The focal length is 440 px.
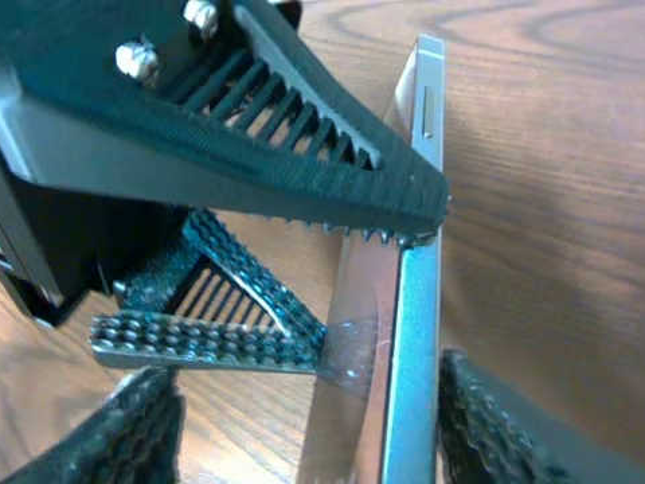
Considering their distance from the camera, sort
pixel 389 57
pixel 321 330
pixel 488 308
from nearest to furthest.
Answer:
pixel 321 330 < pixel 488 308 < pixel 389 57

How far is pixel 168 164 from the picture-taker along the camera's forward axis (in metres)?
0.068

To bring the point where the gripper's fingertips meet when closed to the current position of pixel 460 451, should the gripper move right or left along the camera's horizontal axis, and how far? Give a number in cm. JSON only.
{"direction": "right", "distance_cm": 3.1}

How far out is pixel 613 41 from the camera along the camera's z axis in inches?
14.83

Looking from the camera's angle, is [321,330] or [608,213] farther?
[608,213]

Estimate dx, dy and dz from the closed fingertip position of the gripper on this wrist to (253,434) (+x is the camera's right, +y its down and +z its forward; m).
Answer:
(-0.038, 0.090, 0.183)

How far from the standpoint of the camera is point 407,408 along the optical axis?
0.071 meters

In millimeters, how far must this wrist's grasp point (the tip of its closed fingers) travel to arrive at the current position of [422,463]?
35

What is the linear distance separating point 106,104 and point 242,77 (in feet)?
0.109

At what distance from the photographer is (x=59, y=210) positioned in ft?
0.297

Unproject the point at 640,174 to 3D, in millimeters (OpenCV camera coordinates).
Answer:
(216, -46, 311)

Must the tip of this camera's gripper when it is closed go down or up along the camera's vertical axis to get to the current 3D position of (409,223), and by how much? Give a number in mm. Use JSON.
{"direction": "up", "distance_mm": 38}

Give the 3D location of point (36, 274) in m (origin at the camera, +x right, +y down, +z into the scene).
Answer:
(-0.070, 0.008, 0.102)

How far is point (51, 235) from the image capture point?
0.092 meters

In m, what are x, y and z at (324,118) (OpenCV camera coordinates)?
(0.000, -0.025, 0.089)

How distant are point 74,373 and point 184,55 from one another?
332mm

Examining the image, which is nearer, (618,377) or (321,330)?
(321,330)

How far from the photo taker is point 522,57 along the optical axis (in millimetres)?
392

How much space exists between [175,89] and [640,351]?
286mm

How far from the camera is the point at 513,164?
0.337 m

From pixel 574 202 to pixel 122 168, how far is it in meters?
0.319

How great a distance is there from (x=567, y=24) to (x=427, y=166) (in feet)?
1.330

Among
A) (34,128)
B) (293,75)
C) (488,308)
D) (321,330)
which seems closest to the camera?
(34,128)

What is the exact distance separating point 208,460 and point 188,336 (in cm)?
17.8

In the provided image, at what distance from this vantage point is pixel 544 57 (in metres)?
0.385

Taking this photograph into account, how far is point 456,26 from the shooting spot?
433mm
